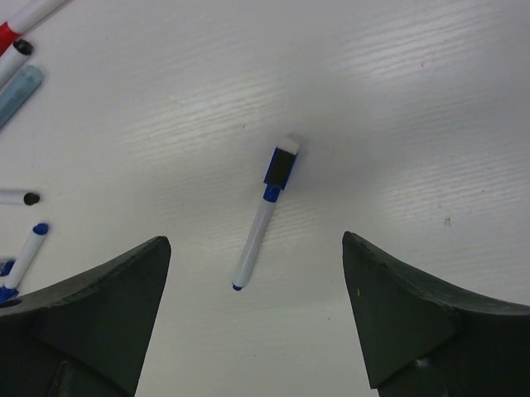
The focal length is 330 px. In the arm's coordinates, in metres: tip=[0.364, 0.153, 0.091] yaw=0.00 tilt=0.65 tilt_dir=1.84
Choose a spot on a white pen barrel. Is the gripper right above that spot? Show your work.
White pen barrel: at (249, 255)
Where the gripper would land: (278, 207)
Error right in the image ≈ -0.021 m
Error up in the image ≈ -0.036 m
Image right, in the arm's axes = (cos(yaw), sin(yaw)) = (cos(0.00), sin(0.00)) = (1.000, 0.000)
Image up, in the arm's axes = (-sin(yaw), cos(yaw)) = (0.000, 1.000)
Move = error right * image right + error up * image up = -0.021 * (1.000, 0.000) + (-0.036) * (0.000, 1.000) = (-0.021, -0.036) m
New position = tip + move = (0.364, 0.153) + (-0.021, -0.036) = (0.343, 0.117) m
Distance to move = sqrt((-0.021)^2 + (-0.036)^2) = 0.042 m
Lined up (within 0.02 m)? 0.042 >= 0.02, so no
